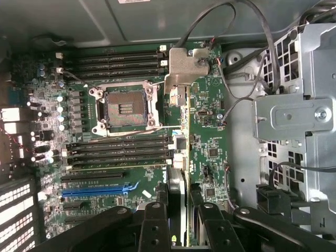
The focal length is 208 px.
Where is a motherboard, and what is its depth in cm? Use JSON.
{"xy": [210, 152], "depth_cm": 30.2}
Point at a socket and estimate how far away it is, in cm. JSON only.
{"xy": [125, 108], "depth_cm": 29.7}
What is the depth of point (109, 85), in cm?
29.7
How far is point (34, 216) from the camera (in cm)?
29.5
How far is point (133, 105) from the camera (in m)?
0.297
